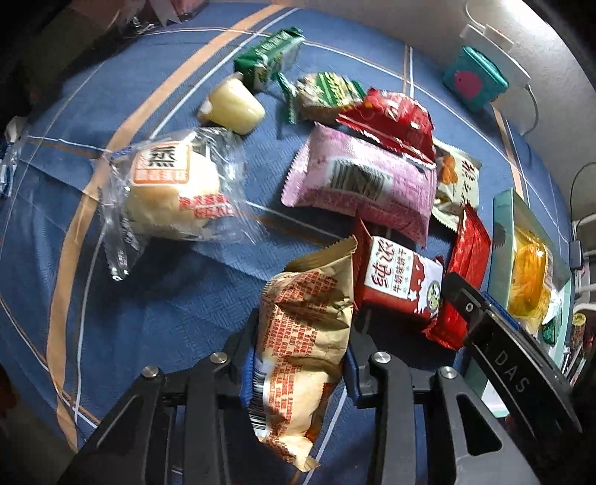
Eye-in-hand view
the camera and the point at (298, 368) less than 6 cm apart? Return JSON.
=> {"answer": false}
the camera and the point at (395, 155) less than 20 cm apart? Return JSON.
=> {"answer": true}
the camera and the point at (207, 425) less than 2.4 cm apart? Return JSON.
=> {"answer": false}
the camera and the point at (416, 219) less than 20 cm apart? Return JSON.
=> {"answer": true}
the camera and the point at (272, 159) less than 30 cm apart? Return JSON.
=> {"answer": true}
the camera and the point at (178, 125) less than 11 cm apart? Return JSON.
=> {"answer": false}
